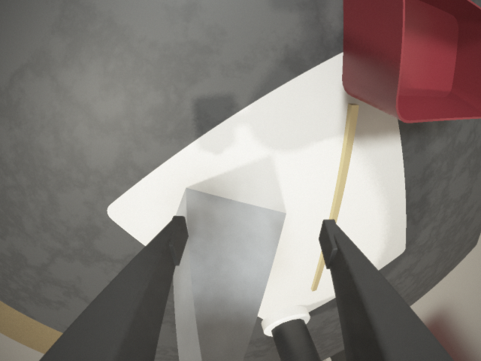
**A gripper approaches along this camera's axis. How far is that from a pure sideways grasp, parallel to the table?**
56 degrees

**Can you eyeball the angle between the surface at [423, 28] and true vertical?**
90 degrees

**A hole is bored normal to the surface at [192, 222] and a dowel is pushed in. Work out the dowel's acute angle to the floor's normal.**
90 degrees

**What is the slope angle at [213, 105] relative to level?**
0 degrees

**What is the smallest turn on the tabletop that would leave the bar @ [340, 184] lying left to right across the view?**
86 degrees

